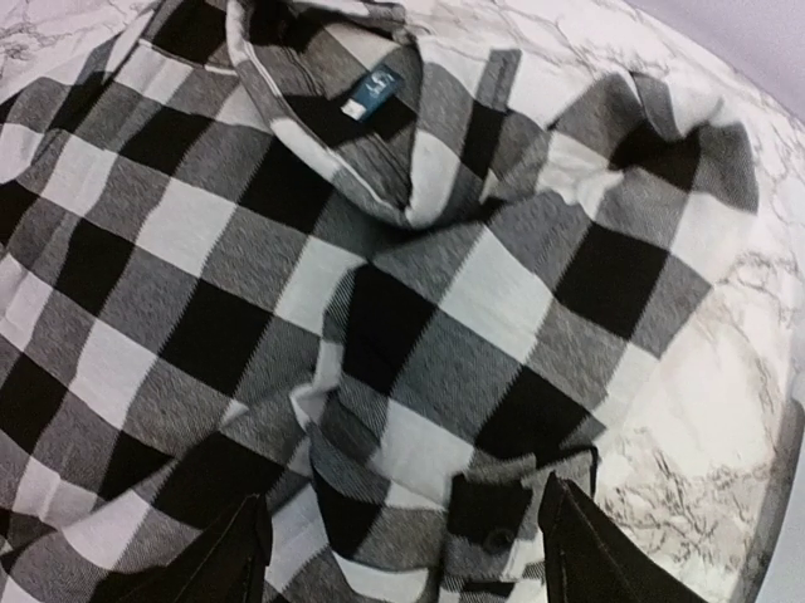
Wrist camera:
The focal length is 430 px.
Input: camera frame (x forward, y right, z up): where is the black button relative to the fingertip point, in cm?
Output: (5.3, 4.0, -4.2)
